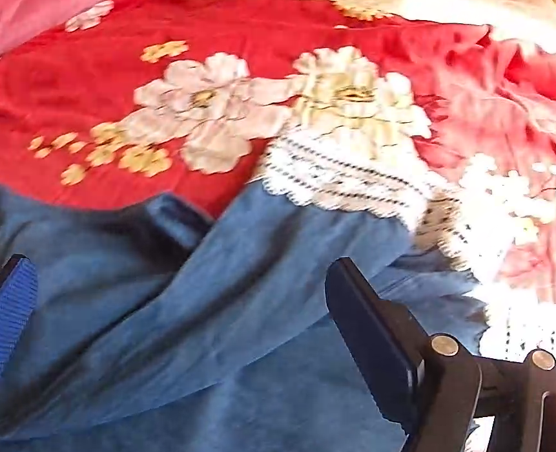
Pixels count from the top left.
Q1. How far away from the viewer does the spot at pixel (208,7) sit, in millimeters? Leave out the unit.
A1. 515

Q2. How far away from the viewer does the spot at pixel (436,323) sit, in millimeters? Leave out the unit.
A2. 214

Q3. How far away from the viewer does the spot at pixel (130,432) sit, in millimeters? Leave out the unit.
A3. 173

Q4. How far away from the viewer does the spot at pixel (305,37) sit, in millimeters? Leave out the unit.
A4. 419

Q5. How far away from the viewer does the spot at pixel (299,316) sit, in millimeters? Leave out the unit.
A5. 210

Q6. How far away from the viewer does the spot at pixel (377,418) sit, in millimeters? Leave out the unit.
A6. 188

